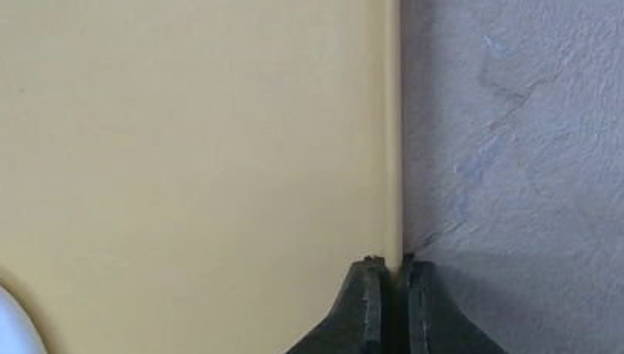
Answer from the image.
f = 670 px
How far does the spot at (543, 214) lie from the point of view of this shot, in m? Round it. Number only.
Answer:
0.14
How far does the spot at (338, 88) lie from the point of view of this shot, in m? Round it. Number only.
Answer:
0.15
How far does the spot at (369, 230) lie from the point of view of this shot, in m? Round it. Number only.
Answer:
0.15
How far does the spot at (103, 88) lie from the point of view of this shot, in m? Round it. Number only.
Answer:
0.17
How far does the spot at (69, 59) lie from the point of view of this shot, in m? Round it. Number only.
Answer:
0.17
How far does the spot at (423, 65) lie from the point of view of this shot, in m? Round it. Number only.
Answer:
0.15
